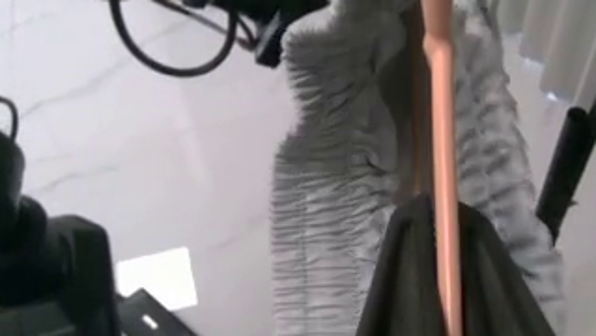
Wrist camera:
sensor-to-point (587, 2) distance ... 1.53 m
point (81, 148) range from camera ... 1.71 m
point (146, 98) observed depth ... 1.84 m
farther from lens, point (165, 96) or point (154, 245) ... point (165, 96)
point (189, 322) distance from point (146, 98) ... 0.76 m
point (103, 198) depth from viewpoint ... 1.59 m
point (189, 322) z distance from camera ... 1.34 m
